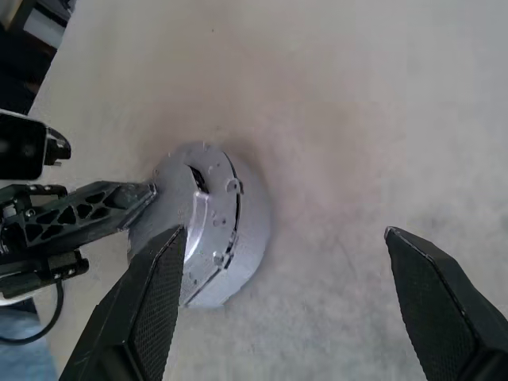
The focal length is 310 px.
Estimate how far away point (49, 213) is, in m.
0.153
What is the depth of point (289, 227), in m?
0.170
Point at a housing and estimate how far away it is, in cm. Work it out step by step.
Pixel: (242, 250)
Endpoints: (153, 178), (254, 272)
Size in pixels = sqrt((254 - 153)^2 + (272 - 178)^2) = 138 px
Real size: about 7.8 cm
Distance = focal length * real size / size in pixels = 310 * 7.8 / 138 = 17.5 cm
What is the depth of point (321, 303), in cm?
14.8
